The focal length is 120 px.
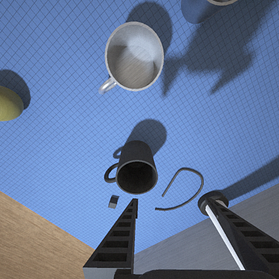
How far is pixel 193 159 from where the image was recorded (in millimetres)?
332

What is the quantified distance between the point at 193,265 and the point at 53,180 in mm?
476

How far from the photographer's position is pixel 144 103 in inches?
10.74

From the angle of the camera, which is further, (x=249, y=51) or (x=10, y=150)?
(x=10, y=150)

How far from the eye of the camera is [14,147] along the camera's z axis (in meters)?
0.299

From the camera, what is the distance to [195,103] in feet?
0.908

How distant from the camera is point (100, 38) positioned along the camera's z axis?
0.227 meters

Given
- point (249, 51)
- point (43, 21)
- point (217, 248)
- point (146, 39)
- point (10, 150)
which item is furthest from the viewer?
point (217, 248)

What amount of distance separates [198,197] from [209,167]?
0.111m

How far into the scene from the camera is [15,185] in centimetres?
34.2

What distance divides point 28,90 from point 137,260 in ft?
2.107

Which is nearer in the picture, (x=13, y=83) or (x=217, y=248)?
(x=13, y=83)

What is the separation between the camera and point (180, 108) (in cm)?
28.0

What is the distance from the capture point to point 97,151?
312 mm

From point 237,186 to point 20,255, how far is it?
2855 mm

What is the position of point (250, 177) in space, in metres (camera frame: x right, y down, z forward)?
(0.334, 0.114, 0.363)

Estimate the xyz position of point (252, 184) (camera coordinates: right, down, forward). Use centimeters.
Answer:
(35.0, 13.9, 37.3)
